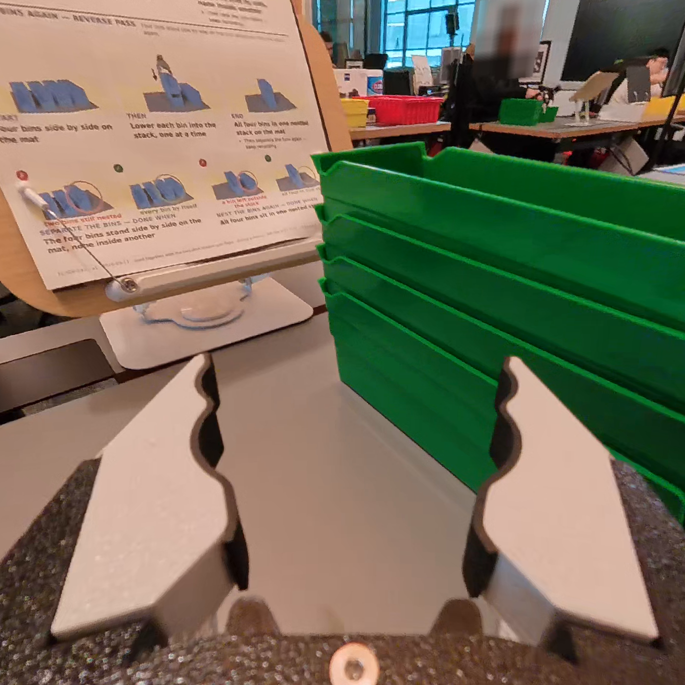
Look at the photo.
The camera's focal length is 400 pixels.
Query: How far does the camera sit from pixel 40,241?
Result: about 31.7 centimetres
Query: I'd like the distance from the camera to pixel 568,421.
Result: about 9.5 centimetres
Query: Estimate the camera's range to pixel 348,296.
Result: about 32.0 centimetres
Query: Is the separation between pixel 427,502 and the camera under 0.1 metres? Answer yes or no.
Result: no
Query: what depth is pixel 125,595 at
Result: about 5.8 centimetres
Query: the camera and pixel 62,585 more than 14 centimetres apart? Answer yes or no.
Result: no
